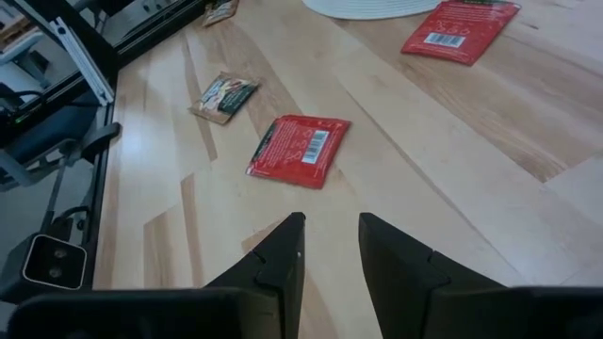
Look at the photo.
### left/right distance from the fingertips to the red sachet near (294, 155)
left: 1.7 centimeters

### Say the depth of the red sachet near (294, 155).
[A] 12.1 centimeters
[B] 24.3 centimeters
[B]

